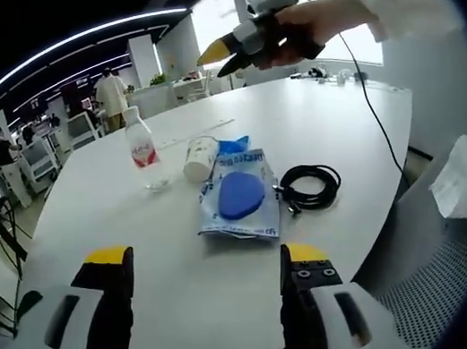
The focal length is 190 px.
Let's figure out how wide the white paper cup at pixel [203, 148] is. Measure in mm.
A gripper closing on the white paper cup at pixel [203, 148] needs an opening of about 55mm.
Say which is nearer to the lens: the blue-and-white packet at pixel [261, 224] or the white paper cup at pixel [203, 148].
Of the blue-and-white packet at pixel [261, 224] and the white paper cup at pixel [203, 148], the shallower in depth is the blue-and-white packet.
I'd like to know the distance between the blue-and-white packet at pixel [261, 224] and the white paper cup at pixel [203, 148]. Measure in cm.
The 3D distance between the blue-and-white packet at pixel [261, 224] and the white paper cup at pixel [203, 148] comes to 18.8cm.
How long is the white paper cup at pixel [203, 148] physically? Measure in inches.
The estimate for the length of the white paper cup at pixel [203, 148] is 3.8in.
